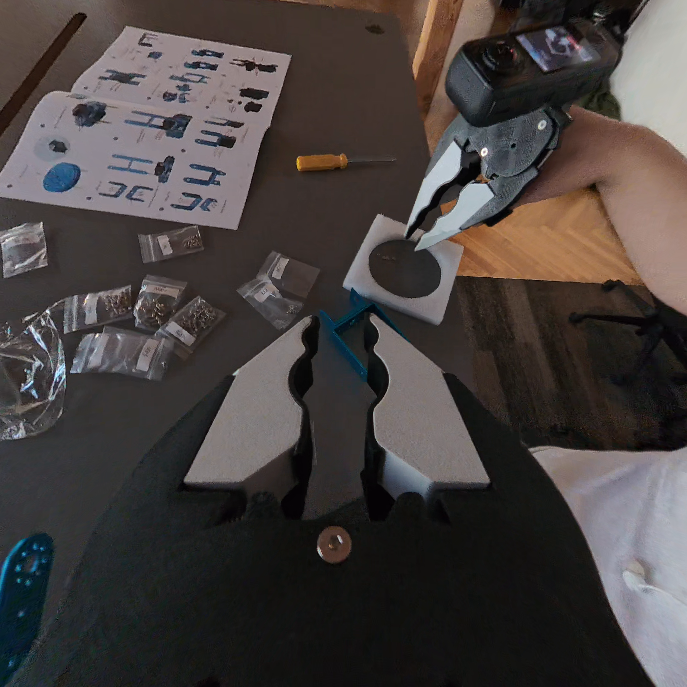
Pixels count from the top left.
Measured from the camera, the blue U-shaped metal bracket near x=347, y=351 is 11.0 inches away.
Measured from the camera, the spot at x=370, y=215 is 15.0 inches away.
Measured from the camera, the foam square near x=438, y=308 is 12.5 inches away.
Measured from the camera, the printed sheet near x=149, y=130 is 15.1 inches away.
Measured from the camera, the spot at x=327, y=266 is 13.4 inches away.
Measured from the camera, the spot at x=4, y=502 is 8.7 inches away.
